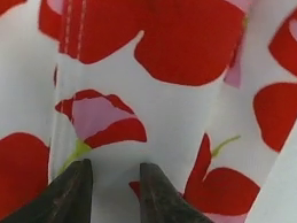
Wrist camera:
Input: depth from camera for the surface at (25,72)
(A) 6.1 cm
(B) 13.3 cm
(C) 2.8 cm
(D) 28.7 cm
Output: (B) 13.3 cm
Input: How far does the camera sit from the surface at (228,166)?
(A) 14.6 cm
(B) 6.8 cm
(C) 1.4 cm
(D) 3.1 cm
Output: (A) 14.6 cm
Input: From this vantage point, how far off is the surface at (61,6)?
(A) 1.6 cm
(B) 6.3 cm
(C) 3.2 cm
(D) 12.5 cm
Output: (D) 12.5 cm
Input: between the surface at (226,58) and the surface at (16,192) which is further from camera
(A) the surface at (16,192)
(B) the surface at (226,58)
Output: (A) the surface at (16,192)
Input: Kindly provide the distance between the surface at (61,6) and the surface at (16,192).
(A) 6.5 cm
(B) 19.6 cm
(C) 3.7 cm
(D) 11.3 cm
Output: (A) 6.5 cm
